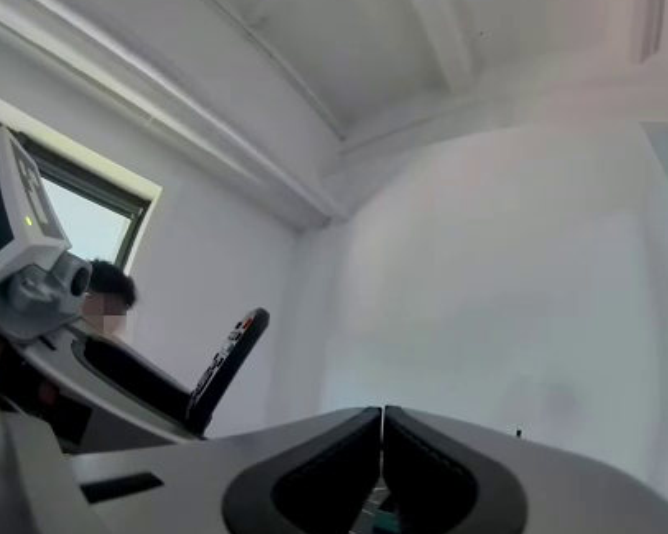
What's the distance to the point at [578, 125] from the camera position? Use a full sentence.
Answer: From the lens, the point at [578, 125] is about 84.3 centimeters away.
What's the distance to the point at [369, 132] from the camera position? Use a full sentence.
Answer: From the lens, the point at [369, 132] is about 215.9 centimeters away.
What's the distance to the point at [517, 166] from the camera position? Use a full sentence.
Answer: From the lens, the point at [517, 166] is about 102.7 centimeters away.
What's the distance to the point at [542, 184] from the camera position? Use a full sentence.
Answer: From the lens, the point at [542, 184] is about 91.0 centimeters away.
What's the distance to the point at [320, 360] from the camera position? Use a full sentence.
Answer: From the lens, the point at [320, 360] is about 145.8 centimeters away.
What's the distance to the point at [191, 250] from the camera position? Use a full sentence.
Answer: From the lens, the point at [191, 250] is about 149.6 centimeters away.
